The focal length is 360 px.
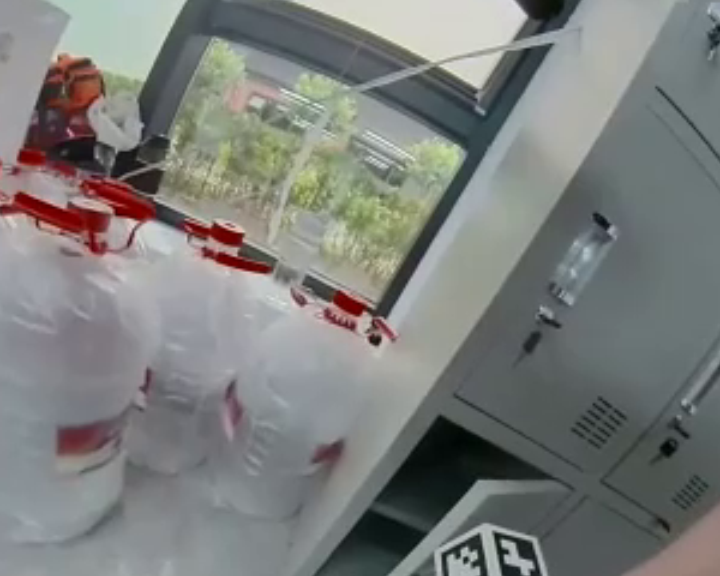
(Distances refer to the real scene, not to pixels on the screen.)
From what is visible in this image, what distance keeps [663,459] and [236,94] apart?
1432mm

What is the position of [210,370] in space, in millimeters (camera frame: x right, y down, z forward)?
(-278, 143, 627)

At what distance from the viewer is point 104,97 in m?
0.942

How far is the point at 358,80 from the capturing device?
3.517 feet

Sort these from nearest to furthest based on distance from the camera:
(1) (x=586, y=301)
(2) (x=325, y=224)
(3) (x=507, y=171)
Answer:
1. (1) (x=586, y=301)
2. (3) (x=507, y=171)
3. (2) (x=325, y=224)

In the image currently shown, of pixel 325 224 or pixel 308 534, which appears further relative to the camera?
pixel 325 224

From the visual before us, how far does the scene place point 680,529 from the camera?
1.444 feet

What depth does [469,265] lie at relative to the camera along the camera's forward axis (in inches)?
21.82

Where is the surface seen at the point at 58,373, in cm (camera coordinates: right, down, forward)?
(-37.7, 8.2, 36.7)

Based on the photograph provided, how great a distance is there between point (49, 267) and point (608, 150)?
25.69 inches

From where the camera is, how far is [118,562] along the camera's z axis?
1.372 ft

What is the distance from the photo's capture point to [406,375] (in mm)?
534

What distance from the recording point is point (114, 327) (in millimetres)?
418

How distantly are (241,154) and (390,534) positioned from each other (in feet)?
3.965

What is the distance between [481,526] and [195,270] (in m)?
0.584

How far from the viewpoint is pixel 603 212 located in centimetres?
38.3

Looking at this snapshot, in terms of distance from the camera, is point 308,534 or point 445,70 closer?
point 308,534

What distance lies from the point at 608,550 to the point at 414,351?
1.677 feet

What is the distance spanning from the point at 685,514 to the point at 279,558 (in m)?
0.808

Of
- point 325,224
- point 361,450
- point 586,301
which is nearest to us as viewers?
point 586,301

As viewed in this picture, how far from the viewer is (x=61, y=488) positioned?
38.8cm

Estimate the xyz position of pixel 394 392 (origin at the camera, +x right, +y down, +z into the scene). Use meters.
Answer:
(0.055, 0.160, 0.542)

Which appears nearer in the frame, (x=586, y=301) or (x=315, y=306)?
(x=586, y=301)
